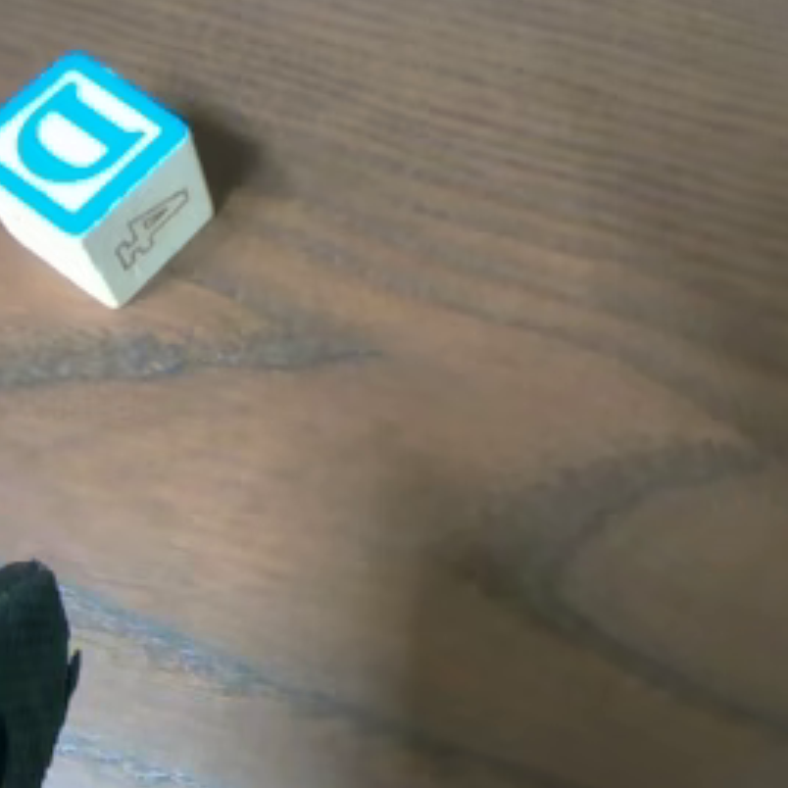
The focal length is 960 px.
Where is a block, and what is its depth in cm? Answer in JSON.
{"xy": [83, 169], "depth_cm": 16.5}
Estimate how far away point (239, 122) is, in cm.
20.7
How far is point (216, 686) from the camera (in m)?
0.160
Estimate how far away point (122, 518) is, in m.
0.170
